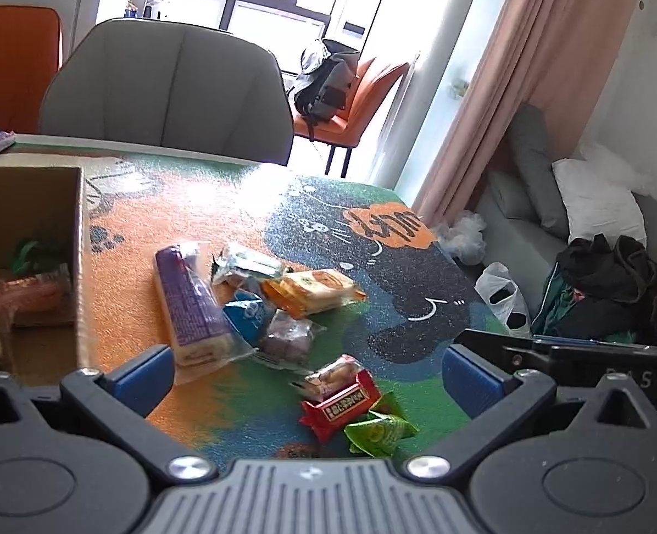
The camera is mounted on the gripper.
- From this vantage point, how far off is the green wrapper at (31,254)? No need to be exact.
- about 25 cm
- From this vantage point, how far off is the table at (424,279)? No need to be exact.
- about 50 cm
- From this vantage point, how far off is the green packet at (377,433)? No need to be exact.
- about 27 cm
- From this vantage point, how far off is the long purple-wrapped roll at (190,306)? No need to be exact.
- about 29 cm
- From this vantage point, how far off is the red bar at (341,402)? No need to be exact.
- about 29 cm
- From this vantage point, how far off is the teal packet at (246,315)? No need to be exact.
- about 31 cm
